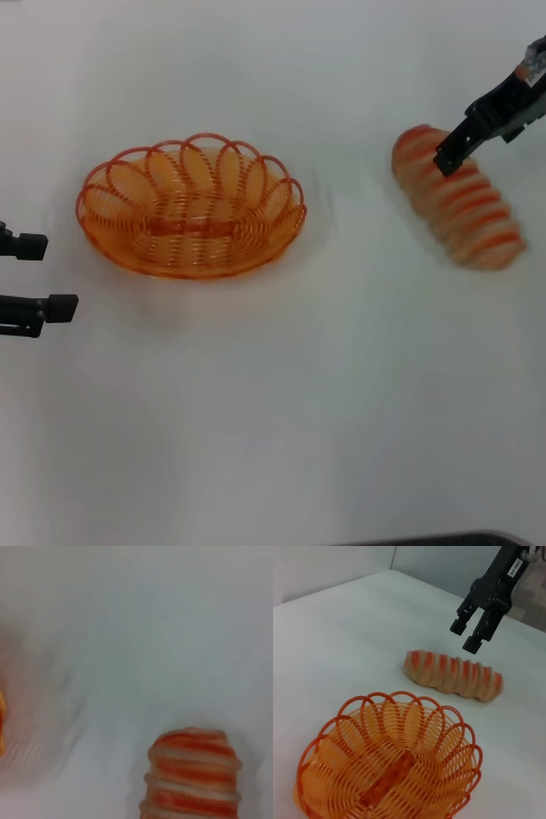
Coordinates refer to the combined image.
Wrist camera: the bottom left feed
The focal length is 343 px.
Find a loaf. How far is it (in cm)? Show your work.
Pixel: (193, 773)
Opposite edges: (148, 773), (238, 773)
Size in the image = 238 - 148 = 90 px
True size ≈ 5.7 cm
Depth = focal length × true size / size in the image = 343 × 5.7 / 90 = 21.7 cm
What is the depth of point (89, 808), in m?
0.25
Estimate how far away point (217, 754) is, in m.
0.22
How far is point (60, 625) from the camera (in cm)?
29.2
